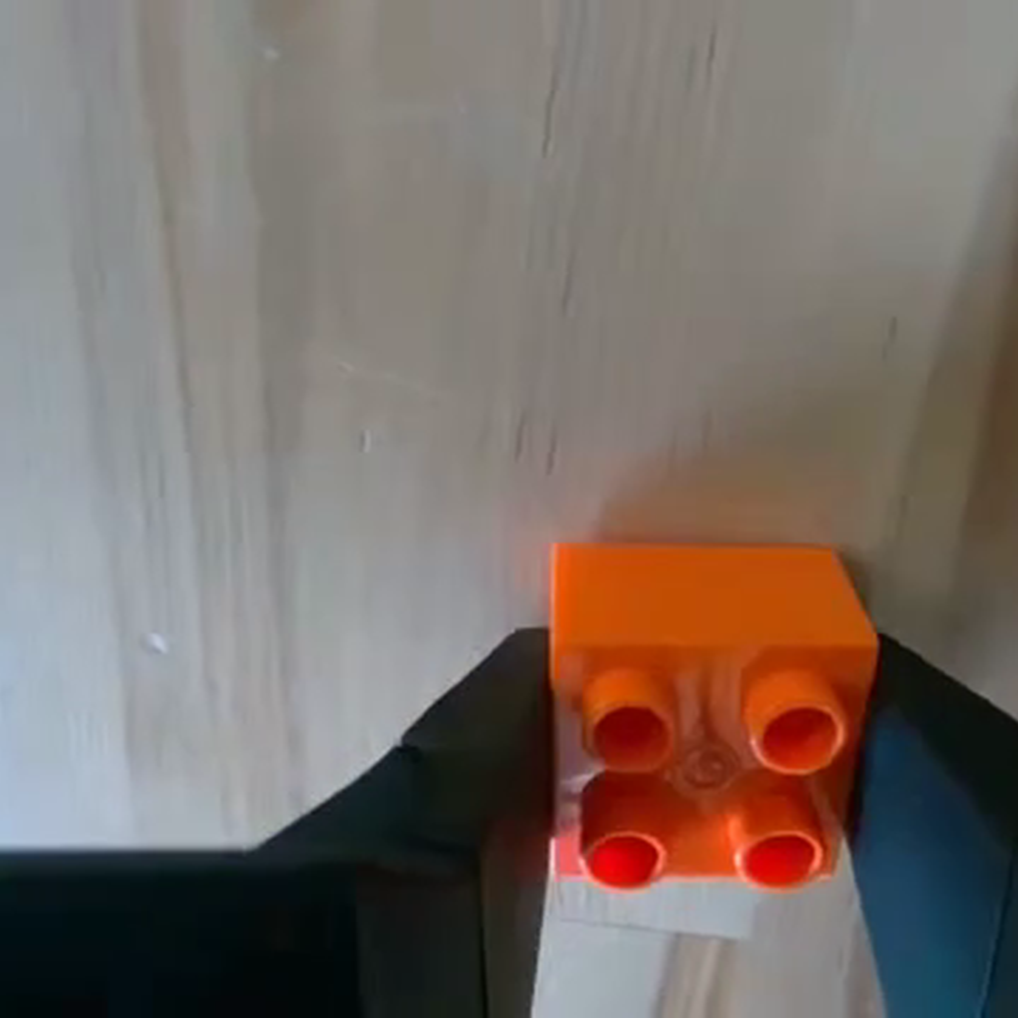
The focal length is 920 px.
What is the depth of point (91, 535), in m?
0.103
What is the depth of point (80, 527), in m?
0.103
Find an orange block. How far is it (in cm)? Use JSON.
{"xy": [711, 719], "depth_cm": 9.0}
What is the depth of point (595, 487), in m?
0.100
